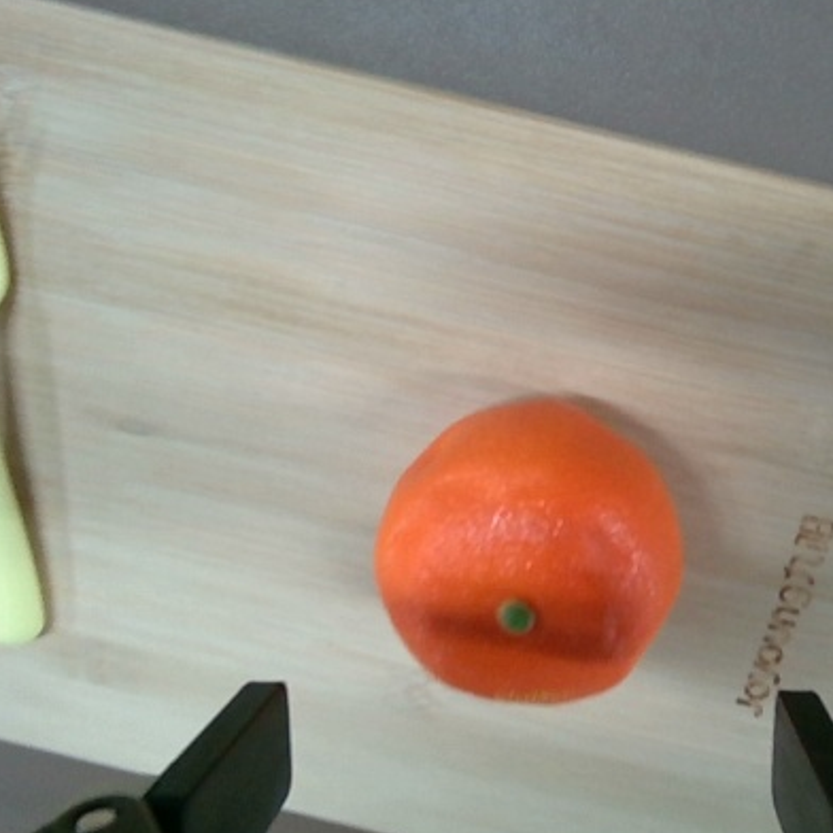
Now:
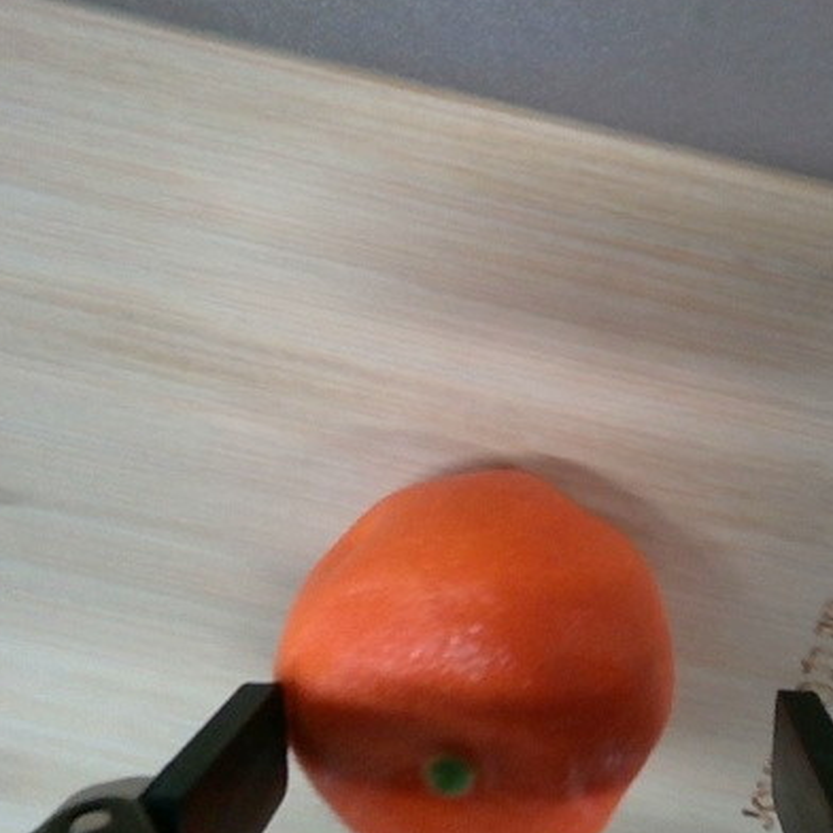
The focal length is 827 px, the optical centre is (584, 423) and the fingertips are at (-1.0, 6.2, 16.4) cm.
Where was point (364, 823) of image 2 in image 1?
[444, 666]
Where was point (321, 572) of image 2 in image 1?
[410, 475]
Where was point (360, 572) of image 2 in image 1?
[448, 467]
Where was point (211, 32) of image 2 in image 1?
[325, 63]
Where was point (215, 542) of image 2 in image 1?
[311, 468]
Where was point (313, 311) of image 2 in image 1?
[398, 278]
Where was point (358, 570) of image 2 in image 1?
[446, 466]
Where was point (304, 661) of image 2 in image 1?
[405, 535]
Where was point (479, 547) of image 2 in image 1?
[539, 448]
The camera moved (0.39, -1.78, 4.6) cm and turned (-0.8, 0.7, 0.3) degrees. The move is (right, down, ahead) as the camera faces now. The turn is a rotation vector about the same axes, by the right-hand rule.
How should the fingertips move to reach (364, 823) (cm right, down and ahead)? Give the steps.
Same point in image 1: (444, 666)
Lens distortion: small
Corrected for the turn = (444, 666) rotated by (0.8, -0.7, -0.3) degrees = (435, 655)
Parallax in y = 655 - 823 = -168 px
Pixels from centre = 655 - 423 = 232 px
Depth = (focal length * move down - pixels from centre * move ahead) / parallax = (827 * (-1.78) - 232 * 4.6) / (-168) = (-1472.06 - 1067.2) / (-168) = -2539.26 / (-168) = 15.1 cm
Right of the camera = (x - centre x) * depth / focal length = (364 - 584) * 15.1 / 827 = -4.0 cm
Down from the camera = (y - centre y) * depth / focal length = (823 - 423) * 15.1 / 827 = 7.3 cm
From the fingertips = (right, down, depth) - fingertips = (-4.0, 7.3, 15.1) - (-1.0, 6.2, 16.4) = (-3.0, 1.1, -1.3) cm
Between the fingers? maybe
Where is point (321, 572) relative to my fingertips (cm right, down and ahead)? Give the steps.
Same point in image 1: (410, 475)
Lens distortion: small
Corrected for the turn = (410, 475) rotated by (0.8, -0.7, -0.3) degrees = (400, 464)
Parallax in y = 464 - 572 = -108 px
Pixels from centre = 464 - 423 = 41 px
Depth = (focal length * move down - pixels from centre * move ahead) / parallax = (827 * (-1.78) - 41 * 4.6) / (-108) = (-1472.06 - 188.6) / (-108) = -1660.66 / (-108) = 15.4 cm
Right of the camera = (x - centre x) * depth / focal length = (321 - 584) * 15.4 / 827 = -4.9 cm
Down from the camera = (y - centre y) * depth / focal length = (572 - 423) * 15.4 / 827 = 2.8 cm
From the fingertips = (right, down, depth) - fingertips = (-4.9, 2.8, 15.4) - (-1.0, 6.2, 16.4) = (-3.9, -3.4, -1.0) cm
Between the fingers? no
